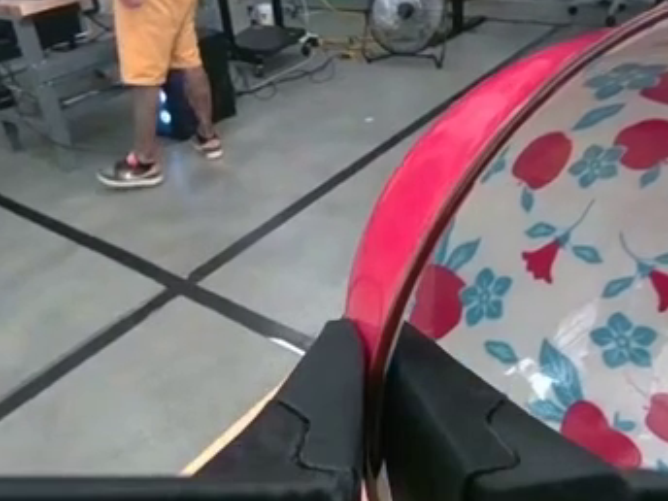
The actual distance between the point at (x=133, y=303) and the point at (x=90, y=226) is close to 0.709 metres.
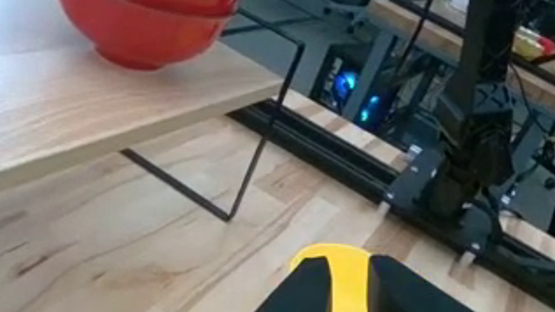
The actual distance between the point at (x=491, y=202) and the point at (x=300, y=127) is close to 0.255 metres.
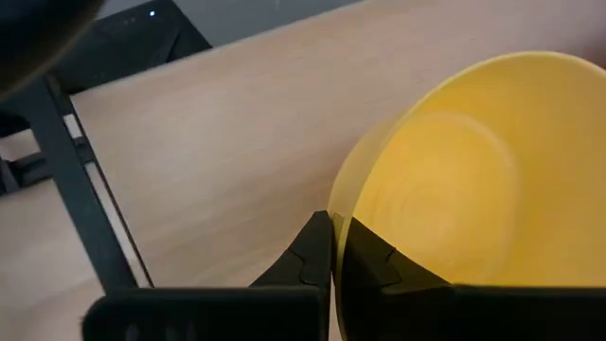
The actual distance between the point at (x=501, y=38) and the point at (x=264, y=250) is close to 0.175 metres.
